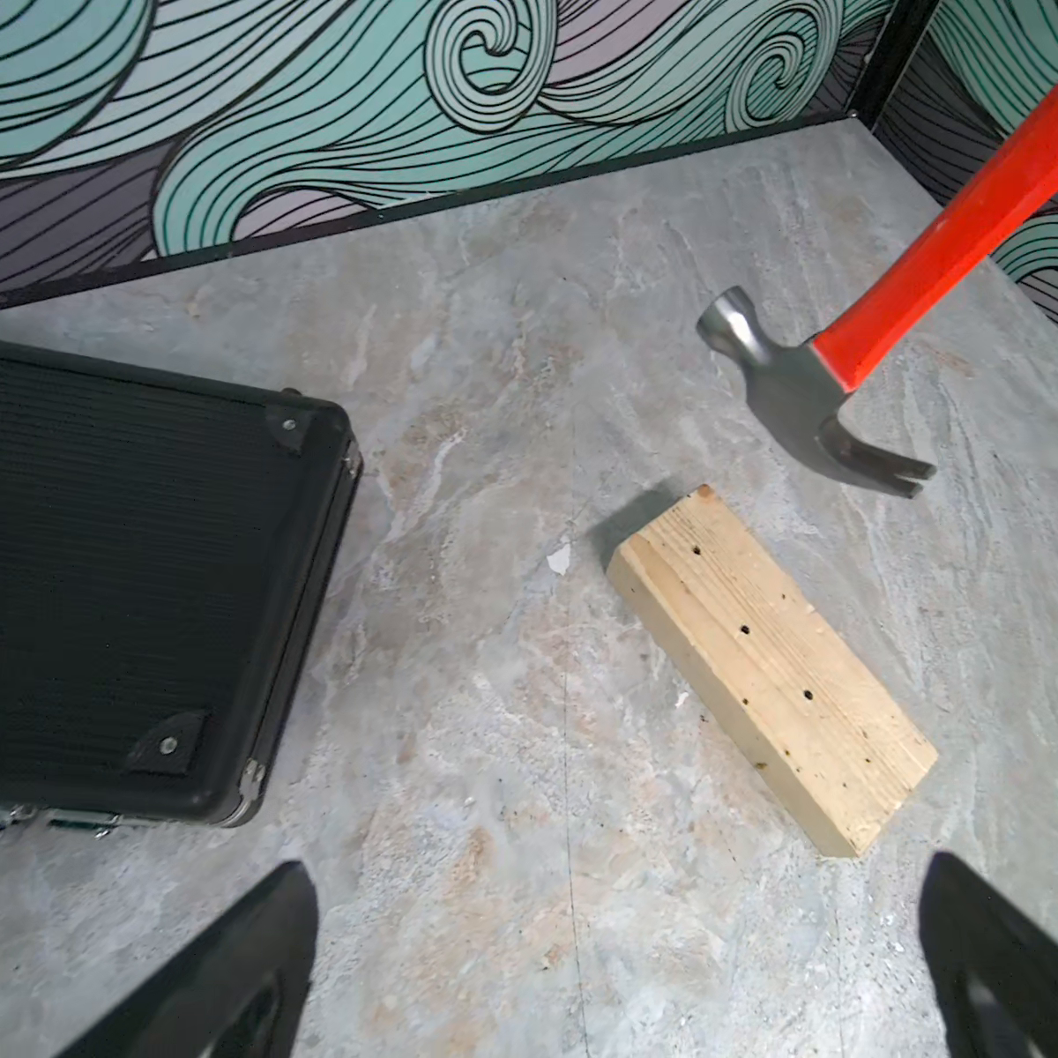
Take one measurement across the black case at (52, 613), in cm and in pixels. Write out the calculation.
Physical size ≈ 22.3 cm
Endpoints: (34, 823), (75, 355)
Size in the image = √((75 − 34)² + (823 − 355)²) = 470 px
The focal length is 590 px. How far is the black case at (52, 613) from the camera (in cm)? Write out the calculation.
Distance from the camera = focal length × physical size / size in the image = 590 × 22.3 / 470 = 28.0 cm
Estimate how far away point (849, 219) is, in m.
0.591
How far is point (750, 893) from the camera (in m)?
0.325
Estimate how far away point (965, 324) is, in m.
0.560
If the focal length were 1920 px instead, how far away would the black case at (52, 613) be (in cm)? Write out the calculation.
Distance from the camera = focal length × physical size / size in the image = 1920 × 22.3 / 470 = 91.1 cm
